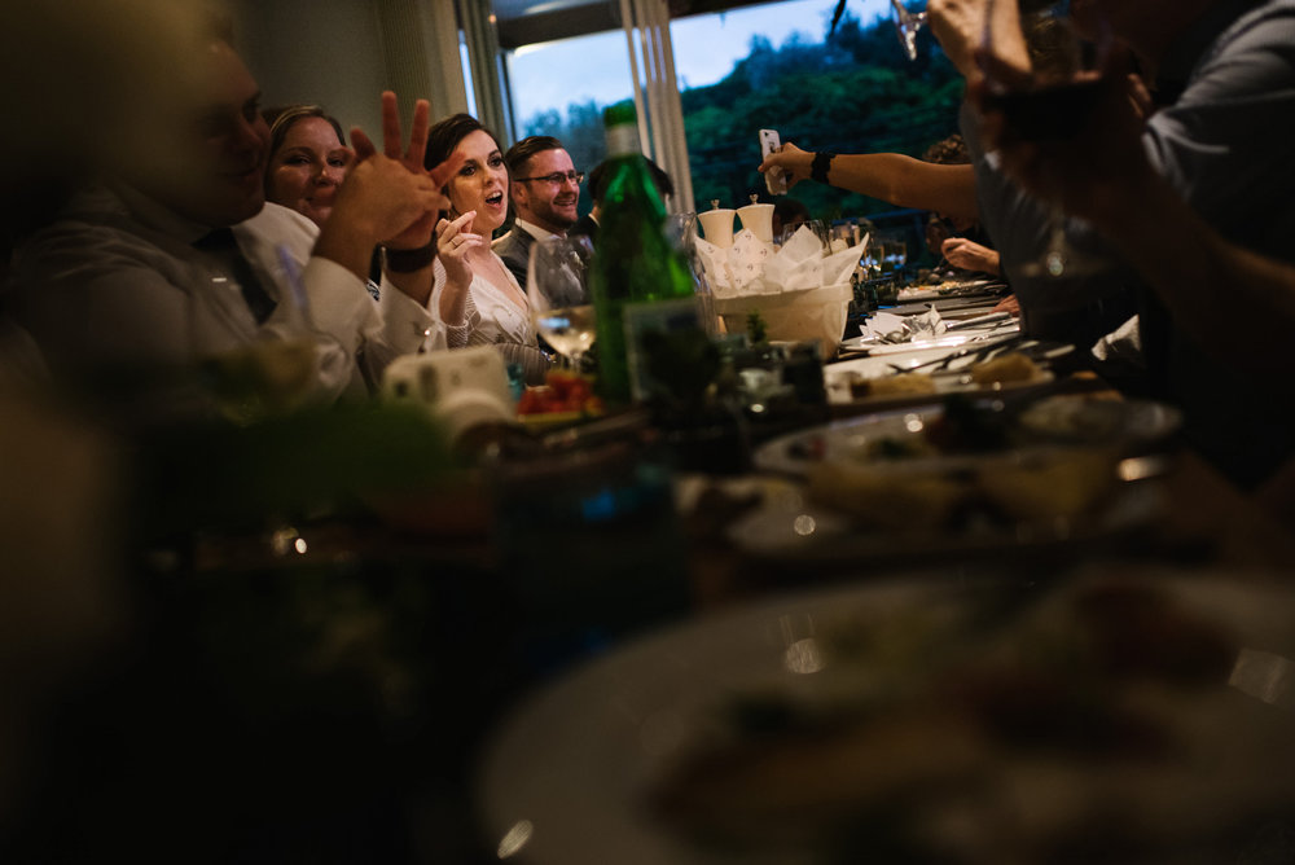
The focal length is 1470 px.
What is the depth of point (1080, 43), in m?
1.237
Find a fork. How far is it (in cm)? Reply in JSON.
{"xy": [960, 354], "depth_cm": 177.0}
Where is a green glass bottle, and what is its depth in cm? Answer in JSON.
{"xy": [633, 264], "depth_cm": 160.2}
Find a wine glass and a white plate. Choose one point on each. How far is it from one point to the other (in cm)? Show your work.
Wine glass: pixel (562, 295), depth ≈ 160.0 cm
White plate: pixel (931, 342), depth ≈ 204.2 cm
Offset across the image ≈ 48.9 cm
Depth offset = 204.2 - 160.0 = 44.2 cm
Total distance = √(offset across the image² + depth offset²) = √(48.9² + 44.2²) = 65.9 cm
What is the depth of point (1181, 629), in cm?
83.3
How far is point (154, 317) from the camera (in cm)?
180.6
